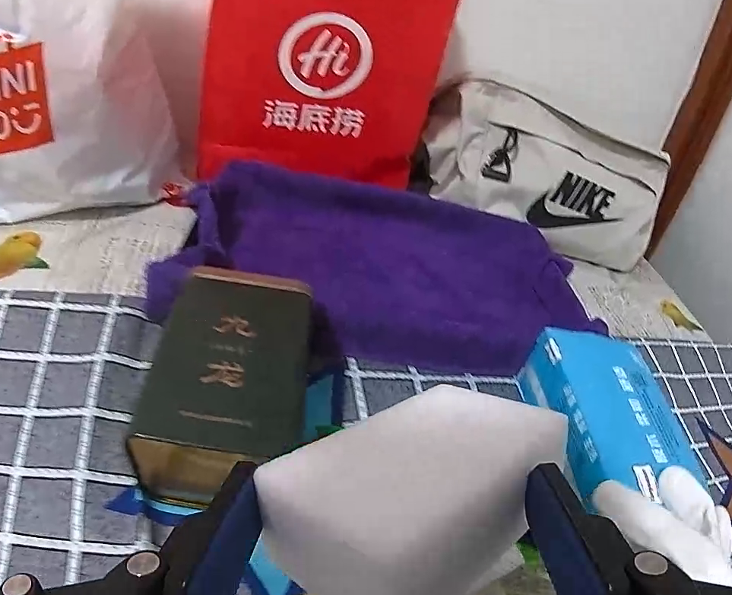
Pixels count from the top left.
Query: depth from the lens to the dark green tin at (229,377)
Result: Estimated at 8in.
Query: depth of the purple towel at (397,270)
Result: Estimated at 16in.
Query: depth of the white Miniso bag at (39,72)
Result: Estimated at 10in.
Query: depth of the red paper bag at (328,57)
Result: Estimated at 16in.
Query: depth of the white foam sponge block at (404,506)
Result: Estimated at 4in.
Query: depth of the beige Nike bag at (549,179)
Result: Estimated at 19in.
